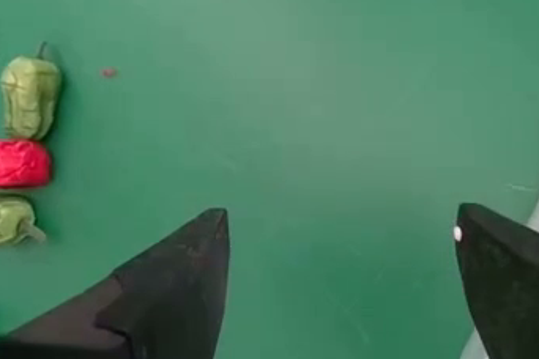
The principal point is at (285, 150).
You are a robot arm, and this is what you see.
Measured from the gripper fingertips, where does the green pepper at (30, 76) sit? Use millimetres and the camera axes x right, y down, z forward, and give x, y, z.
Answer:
(-122, -49, 115)
